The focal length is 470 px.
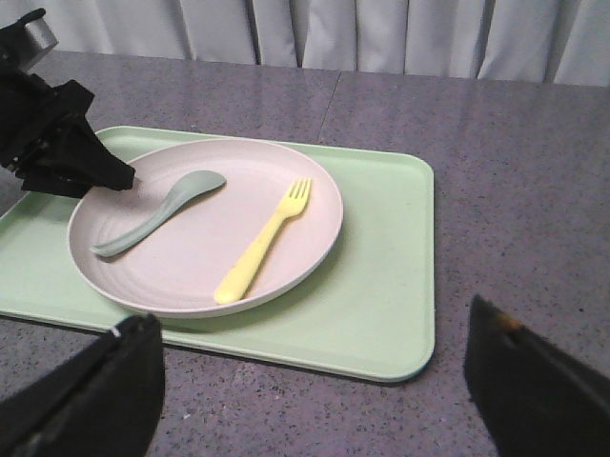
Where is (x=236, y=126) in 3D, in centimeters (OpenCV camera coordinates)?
(-7.8, -10.9, 56.2)

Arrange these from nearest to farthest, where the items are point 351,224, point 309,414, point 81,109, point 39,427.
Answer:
point 39,427
point 309,414
point 81,109
point 351,224

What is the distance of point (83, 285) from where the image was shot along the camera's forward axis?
0.37m

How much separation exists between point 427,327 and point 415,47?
0.47 meters

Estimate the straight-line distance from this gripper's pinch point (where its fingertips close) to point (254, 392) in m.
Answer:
0.20

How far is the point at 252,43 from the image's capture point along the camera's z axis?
70.6 centimetres

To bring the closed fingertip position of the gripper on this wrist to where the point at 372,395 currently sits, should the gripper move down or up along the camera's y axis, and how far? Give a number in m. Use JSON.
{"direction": "down", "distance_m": 0.080}

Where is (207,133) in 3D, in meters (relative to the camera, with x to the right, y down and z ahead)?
(-0.110, -0.098, 0.548)

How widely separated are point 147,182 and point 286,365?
0.23 m

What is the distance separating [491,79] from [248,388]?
553 millimetres

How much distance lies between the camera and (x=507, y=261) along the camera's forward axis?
38.4cm

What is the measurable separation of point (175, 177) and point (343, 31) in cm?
35.4

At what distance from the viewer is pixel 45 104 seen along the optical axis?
1.190ft

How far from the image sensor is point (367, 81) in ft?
2.15

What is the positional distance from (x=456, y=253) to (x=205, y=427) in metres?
0.24

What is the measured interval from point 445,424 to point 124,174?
0.31m

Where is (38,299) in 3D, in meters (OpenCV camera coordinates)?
(-0.198, 0.062, 0.357)

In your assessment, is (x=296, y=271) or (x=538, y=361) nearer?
(x=538, y=361)

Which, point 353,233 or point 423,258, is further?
point 353,233

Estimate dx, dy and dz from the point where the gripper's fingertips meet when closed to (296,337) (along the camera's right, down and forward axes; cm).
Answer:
(-0.7, 5.1, 21.0)

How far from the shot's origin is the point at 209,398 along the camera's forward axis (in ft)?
0.97

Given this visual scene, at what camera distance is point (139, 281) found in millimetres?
367

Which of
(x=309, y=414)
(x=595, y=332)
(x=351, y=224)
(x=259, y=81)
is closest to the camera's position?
(x=309, y=414)

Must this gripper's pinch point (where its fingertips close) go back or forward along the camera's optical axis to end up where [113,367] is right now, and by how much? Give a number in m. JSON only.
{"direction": "back", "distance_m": 0.025}

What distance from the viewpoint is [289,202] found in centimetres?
43.2

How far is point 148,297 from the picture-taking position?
13.93 inches

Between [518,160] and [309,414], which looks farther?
[518,160]
